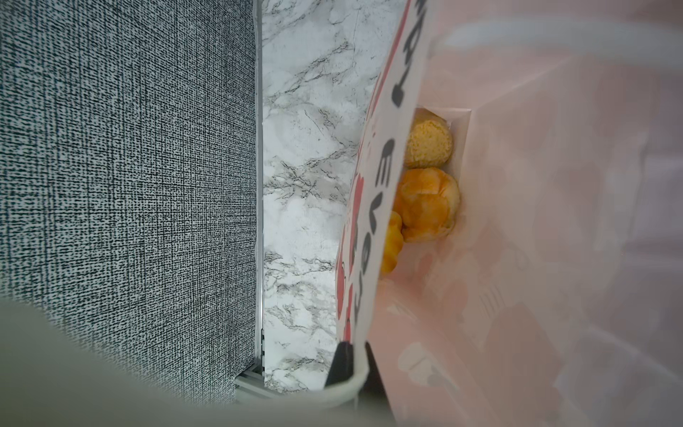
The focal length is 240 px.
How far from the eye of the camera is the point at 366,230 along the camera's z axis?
86mm

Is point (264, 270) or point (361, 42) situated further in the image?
point (264, 270)

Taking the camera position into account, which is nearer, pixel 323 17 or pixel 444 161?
pixel 444 161

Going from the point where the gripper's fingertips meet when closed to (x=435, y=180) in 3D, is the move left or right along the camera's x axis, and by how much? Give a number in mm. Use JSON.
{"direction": "right", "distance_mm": 76}

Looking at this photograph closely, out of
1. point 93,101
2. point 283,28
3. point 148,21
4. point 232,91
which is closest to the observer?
point 93,101

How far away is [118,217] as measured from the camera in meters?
0.288

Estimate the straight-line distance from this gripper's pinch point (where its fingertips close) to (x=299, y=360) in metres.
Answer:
0.354

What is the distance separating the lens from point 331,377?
7.4 cm

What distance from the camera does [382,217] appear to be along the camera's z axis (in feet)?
0.256

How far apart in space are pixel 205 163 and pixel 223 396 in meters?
0.386

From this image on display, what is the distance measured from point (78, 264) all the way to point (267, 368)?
298 millimetres

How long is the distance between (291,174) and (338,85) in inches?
5.66

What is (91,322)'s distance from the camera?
0.885 ft

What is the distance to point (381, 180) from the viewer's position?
83mm

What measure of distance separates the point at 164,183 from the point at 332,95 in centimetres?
26.5

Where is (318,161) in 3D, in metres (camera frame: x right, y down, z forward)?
(-0.046, -0.082, 0.366)

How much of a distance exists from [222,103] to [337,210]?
0.877 ft

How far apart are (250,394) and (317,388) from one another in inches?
5.79

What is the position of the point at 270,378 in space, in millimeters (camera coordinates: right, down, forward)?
(-137, 264, 419)

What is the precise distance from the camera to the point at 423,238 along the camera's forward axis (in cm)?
21.7

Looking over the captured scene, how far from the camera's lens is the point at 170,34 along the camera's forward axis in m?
0.329

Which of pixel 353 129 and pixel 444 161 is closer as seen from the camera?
pixel 444 161

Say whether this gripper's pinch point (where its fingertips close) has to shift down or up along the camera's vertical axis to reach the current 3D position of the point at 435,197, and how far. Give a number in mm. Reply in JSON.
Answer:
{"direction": "up", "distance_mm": 67}

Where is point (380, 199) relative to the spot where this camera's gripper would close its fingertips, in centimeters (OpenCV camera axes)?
(1.1, -5.6, -1.4)

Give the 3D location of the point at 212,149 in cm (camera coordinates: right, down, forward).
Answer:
(-22.6, -10.7, 39.6)

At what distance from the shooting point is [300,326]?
39.2cm

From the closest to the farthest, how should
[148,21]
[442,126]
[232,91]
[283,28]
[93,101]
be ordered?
1. [442,126]
2. [93,101]
3. [148,21]
4. [283,28]
5. [232,91]
